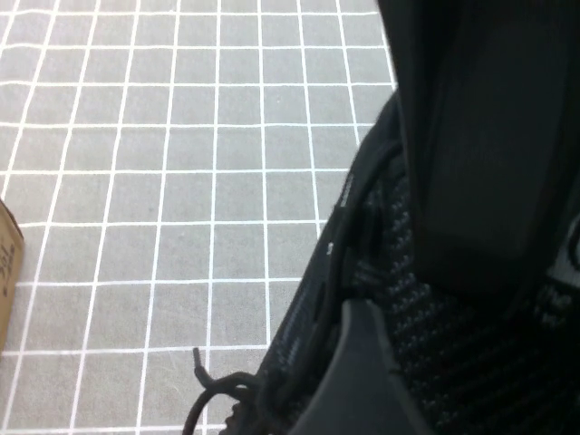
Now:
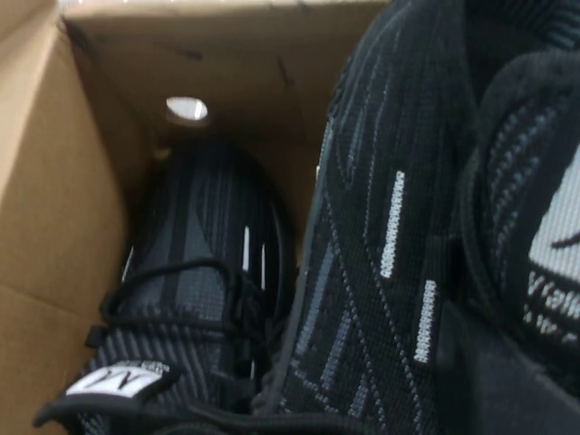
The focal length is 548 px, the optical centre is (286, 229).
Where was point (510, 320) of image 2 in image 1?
on the gripper
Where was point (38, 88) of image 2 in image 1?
out of view
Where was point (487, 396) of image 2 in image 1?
on the gripper
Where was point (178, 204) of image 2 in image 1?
out of view
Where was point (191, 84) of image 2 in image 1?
out of view
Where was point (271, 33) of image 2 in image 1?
out of view
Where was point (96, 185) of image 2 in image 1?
out of view
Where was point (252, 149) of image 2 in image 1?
out of view
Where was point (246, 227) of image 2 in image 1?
out of view
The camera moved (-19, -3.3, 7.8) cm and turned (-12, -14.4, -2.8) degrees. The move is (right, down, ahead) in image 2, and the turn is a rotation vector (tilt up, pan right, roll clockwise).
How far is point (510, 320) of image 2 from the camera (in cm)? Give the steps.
Match in image 1: it moves with the camera, so can't triangulate
Estimated depth ≈ 9.3 cm
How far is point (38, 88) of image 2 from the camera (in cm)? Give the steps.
Match in image 1: out of view, so can't triangulate
Estimated depth ≈ 25.4 cm
